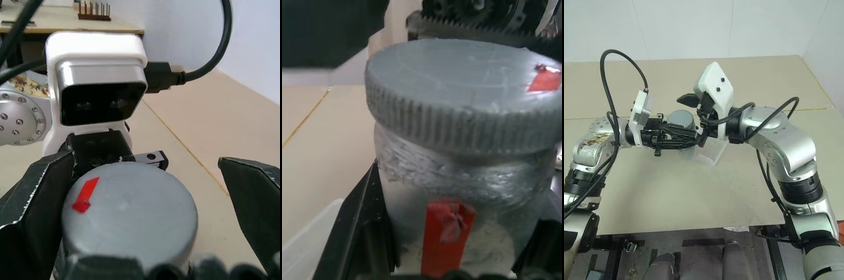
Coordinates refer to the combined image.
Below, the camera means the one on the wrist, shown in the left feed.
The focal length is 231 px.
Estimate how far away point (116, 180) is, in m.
0.09
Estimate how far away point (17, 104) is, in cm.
19.4
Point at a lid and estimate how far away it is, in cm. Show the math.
Location: (130, 205)
Opposite edges: (64, 200), (197, 227)
Size in the image = sqrt((197 - 64)^2 + (227 - 200)^2) = 136 px
Real size: about 4.7 cm
Distance from the camera = focal length * real size / size in the image = 231 * 4.7 / 136 = 8.0 cm
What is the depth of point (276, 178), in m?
0.07
